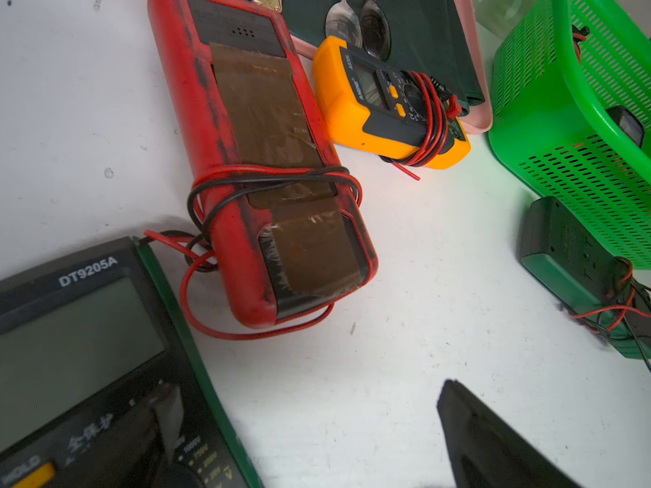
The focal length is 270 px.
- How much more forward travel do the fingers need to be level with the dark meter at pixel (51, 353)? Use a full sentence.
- To be level with the dark meter at pixel (51, 353), the gripper must still advance 1.1 cm.
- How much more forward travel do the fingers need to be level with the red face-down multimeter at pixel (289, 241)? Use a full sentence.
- To be level with the red face-down multimeter at pixel (289, 241), the gripper must still advance 5.6 cm.
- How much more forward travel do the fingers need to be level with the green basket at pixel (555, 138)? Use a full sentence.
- To be level with the green basket at pixel (555, 138), the gripper must still advance 20.7 cm.
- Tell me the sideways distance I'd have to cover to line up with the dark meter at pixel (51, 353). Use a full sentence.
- Centering the tool tip on the dark meter at pixel (51, 353) calls for a sideways translation of 9.8 cm left.
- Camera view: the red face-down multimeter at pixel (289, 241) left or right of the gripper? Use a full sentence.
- To bring the tool in line with the red face-down multimeter at pixel (289, 241), nudge it left.
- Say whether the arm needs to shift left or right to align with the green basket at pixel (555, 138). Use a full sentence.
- Compared with the jaws, the green basket at pixel (555, 138) is off to the right.
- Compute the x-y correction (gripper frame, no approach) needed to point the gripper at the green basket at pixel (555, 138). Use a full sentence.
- In the gripper's frame, pointing the fingers straight at the green basket at pixel (555, 138) calls for a shift of 23.1 cm right and 5.1 cm up.
